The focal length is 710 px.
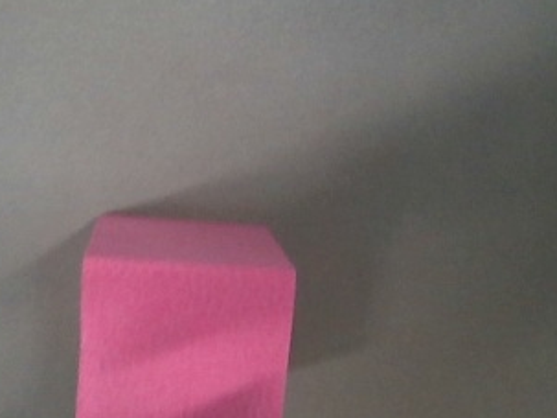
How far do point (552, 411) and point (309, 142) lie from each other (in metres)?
0.14

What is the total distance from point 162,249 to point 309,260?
0.07 m

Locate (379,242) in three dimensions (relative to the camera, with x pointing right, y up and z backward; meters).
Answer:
(0.036, -0.012, -0.263)

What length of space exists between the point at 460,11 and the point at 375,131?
50 mm

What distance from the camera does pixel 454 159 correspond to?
0.858 feet

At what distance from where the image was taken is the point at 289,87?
0.810 ft

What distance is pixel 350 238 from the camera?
0.26 meters

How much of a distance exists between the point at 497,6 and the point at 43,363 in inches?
8.06

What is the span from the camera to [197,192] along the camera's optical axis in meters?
0.25

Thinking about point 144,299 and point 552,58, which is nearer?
point 144,299

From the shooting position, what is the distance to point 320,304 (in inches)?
10.42

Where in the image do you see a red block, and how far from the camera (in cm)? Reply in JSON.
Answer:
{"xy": [184, 339], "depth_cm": 19.9}

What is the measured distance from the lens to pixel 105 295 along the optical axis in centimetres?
19.2

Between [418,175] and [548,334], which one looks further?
[548,334]

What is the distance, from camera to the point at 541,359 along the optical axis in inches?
11.15

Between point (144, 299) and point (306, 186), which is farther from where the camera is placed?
point (306, 186)

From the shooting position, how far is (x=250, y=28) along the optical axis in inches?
9.48

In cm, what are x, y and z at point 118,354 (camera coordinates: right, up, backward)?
(-4.5, -4.1, -19.7)
